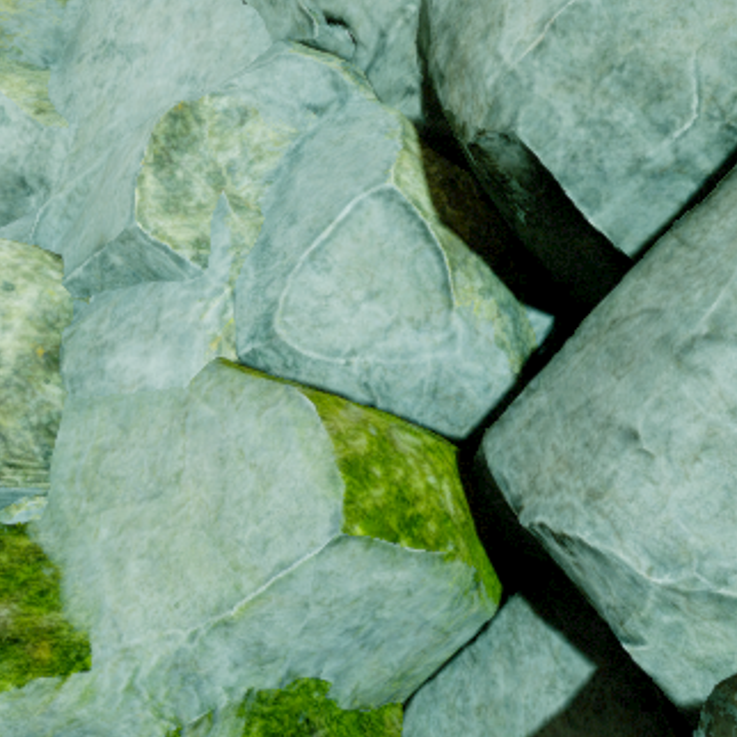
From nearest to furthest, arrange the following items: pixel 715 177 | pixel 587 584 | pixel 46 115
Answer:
pixel 587 584
pixel 715 177
pixel 46 115

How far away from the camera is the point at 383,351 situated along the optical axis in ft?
11.9

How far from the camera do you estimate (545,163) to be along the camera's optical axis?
2.73 metres

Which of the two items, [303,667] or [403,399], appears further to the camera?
[403,399]

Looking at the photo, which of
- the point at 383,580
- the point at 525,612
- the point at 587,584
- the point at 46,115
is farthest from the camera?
the point at 46,115

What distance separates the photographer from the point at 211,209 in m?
4.03

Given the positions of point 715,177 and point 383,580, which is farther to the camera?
point 383,580

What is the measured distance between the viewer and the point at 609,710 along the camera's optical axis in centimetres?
300

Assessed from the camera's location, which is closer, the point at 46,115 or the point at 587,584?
the point at 587,584

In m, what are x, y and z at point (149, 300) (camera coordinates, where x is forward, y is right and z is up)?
(3.95, -1.15, 0.37)

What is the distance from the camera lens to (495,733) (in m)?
3.35

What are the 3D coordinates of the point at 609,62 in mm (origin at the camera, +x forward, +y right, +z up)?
(2473, 852, 1076)

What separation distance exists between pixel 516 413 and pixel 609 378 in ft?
2.03

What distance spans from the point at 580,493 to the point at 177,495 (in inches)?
71.6

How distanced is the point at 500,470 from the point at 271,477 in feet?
3.18

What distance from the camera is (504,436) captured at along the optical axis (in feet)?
10.2

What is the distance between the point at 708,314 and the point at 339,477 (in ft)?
5.12

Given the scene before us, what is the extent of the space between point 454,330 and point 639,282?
111 cm

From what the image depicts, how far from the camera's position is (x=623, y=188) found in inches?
109

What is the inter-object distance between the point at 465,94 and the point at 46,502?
2732mm

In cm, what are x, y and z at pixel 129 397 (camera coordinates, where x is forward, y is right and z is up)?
(382, -120, -13)

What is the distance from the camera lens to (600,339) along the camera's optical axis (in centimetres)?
272

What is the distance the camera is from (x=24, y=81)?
245 inches
